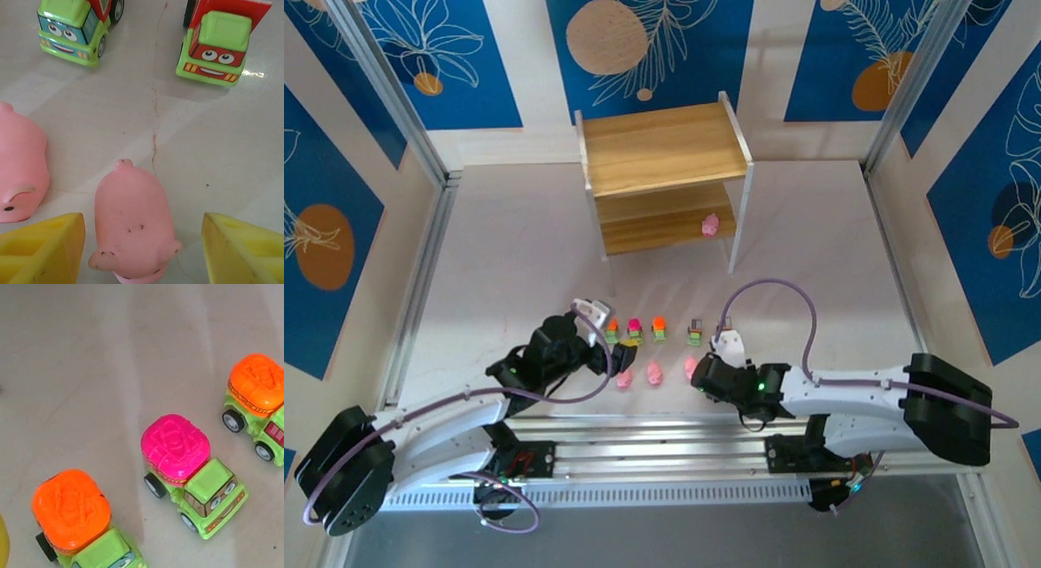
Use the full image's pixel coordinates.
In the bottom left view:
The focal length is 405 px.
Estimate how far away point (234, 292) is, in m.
0.276
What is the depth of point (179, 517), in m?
0.189
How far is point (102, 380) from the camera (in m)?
0.226
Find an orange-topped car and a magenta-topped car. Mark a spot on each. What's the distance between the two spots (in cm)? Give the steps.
Orange-topped car: at (82, 538), depth ≈ 14.8 cm
Magenta-topped car: at (190, 472), depth ≈ 17.0 cm
Difference in the image plane ≈ 4.4 cm
Depth difference = 17.0 - 14.8 = 2.2 cm
Straight-line distance = √(difference in the image plane² + depth difference²) = √(4.4² + 2.2²) = 4.9 cm
